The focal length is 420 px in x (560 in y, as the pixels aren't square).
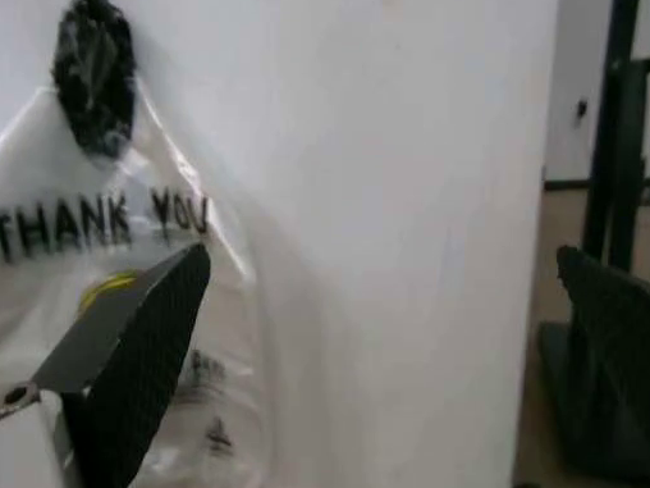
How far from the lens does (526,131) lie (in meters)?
0.495

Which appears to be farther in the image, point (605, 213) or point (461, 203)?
point (605, 213)

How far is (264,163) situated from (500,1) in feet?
0.994

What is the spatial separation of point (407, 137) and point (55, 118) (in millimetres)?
378

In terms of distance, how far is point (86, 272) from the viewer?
1.521ft

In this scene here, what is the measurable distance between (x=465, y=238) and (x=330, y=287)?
0.578 feet

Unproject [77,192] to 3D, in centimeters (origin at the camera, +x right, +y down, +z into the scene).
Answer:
(-26.6, -4.1, 45.1)

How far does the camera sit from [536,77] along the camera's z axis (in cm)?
48.3

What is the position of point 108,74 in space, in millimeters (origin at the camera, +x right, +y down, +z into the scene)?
(-218, -127, 420)

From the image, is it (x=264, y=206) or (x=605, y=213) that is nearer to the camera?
(x=264, y=206)

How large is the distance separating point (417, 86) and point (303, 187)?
0.159 m

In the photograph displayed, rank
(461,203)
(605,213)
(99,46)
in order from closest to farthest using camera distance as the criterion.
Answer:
(99,46) < (461,203) < (605,213)

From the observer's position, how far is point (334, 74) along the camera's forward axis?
470 millimetres

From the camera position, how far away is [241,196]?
0.490m

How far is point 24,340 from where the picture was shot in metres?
0.457

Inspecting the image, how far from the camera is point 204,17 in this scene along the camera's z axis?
44.9 centimetres

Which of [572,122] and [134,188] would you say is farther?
[572,122]

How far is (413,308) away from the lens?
533 mm

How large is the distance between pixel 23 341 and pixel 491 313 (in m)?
0.558

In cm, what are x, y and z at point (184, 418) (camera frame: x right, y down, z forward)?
(-16.8, 15.6, 49.7)

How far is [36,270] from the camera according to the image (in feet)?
1.471

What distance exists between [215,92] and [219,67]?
2.1cm

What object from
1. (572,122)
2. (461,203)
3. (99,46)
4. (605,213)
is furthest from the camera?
(572,122)
